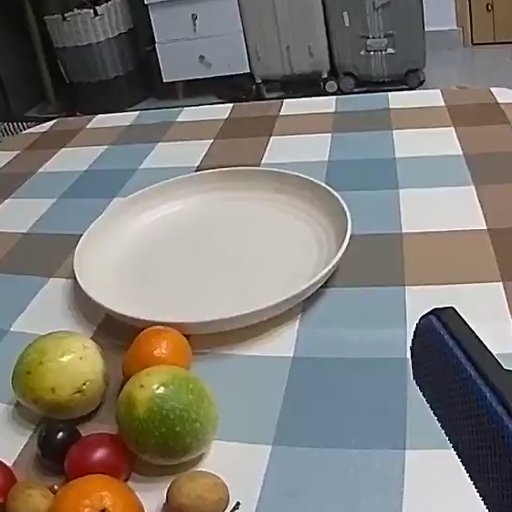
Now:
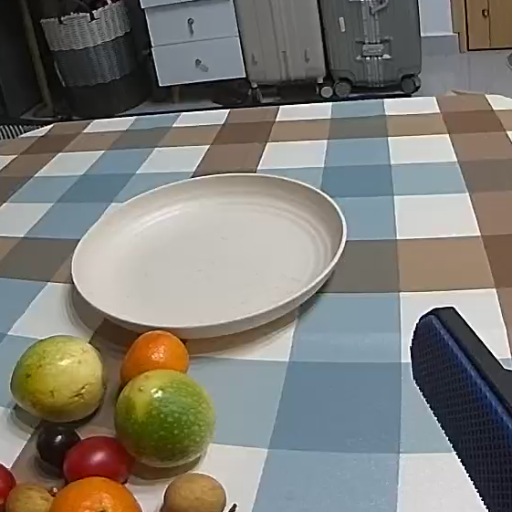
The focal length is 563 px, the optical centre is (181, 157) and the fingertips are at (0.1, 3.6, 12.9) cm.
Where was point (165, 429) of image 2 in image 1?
[167, 425]
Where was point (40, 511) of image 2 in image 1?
[41, 509]
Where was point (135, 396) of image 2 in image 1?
[137, 392]
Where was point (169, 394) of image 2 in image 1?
[170, 391]
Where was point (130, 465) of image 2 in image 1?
[132, 463]
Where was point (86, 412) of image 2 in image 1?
[87, 409]
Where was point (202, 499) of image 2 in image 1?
[204, 497]
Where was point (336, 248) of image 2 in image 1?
[340, 242]
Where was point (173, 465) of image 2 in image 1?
[175, 463]
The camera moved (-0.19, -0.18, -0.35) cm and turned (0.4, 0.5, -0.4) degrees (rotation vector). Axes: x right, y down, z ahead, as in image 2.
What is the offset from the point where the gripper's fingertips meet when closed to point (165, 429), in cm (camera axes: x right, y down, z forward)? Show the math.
Same point in image 1: (167, 425)
Lens distortion: too large to triangulate
Estimated depth: about 22.6 cm
Right of the camera: about -0.7 cm
Down from the camera: about 11.9 cm
Offset = (right, down, depth) - fingertips = (-0.7, 11.9, 22.6) - (0.1, 3.6, 12.9) = (-0.8, 8.3, 9.7) cm
Between the fingers? no
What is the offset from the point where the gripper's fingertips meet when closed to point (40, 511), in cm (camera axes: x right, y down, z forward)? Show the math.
Same point in image 1: (41, 509)
Lens distortion: too large to triangulate
Estimated depth: about 20.8 cm
Right of the camera: about -6.3 cm
Down from the camera: about 15.8 cm
Offset = (right, down, depth) - fingertips = (-6.3, 15.8, 20.8) - (0.1, 3.6, 12.9) = (-6.4, 12.2, 7.9) cm
Between the fingers? no
